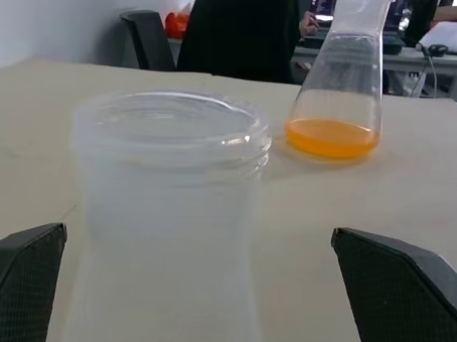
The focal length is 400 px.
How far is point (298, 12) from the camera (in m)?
1.00
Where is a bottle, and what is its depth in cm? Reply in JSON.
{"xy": [317, 122], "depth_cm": 39.3}
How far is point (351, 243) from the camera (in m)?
0.09
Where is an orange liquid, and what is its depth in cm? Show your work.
Pixel: (328, 138)
Edge pixels: (287, 135), (377, 142)
Apparent size = √((377 − 287)² + (142 − 135)²) = 90 px
Real size ≈ 9.0 cm
Depth = focal length × real size / apparent size = 400 × 9.0 / 90 = 40.0 cm
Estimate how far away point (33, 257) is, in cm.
7.8
